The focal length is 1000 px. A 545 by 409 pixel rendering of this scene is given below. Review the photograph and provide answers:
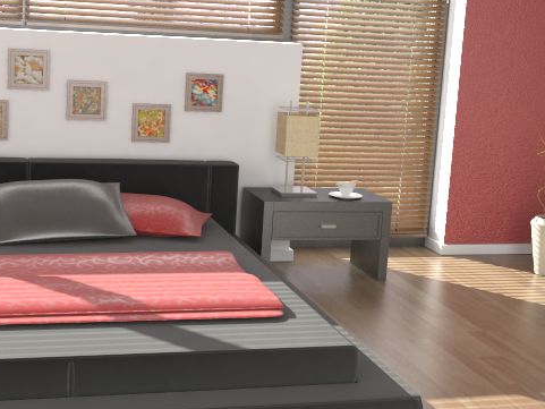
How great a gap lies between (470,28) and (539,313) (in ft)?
5.84

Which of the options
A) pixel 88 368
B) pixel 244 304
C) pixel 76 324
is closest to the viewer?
pixel 88 368

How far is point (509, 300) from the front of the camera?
5.09 metres

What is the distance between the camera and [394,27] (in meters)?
5.91

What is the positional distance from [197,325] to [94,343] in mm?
390

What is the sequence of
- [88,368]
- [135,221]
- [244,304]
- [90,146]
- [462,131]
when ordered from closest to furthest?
1. [88,368]
2. [244,304]
3. [135,221]
4. [90,146]
5. [462,131]

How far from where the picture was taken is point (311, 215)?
514 cm

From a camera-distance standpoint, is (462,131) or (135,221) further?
(462,131)

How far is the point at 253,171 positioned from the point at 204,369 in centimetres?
245

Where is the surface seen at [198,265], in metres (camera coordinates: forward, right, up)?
(4.04, -0.30, -0.25)

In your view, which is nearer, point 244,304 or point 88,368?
point 88,368

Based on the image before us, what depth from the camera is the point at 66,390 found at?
9.86 ft

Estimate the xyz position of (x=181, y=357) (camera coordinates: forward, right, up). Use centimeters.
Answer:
(310, -28, -47)

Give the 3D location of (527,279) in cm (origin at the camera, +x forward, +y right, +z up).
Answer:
(555, 140, -41)

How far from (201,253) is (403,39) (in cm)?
231

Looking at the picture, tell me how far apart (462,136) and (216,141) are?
1512mm

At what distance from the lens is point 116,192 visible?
4719mm

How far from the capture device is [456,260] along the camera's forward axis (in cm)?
590

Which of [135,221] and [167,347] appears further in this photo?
[135,221]

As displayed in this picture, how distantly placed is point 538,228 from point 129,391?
319 centimetres

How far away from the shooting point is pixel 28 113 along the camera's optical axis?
16.6ft

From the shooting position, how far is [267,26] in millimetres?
5681

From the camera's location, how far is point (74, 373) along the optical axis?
118 inches
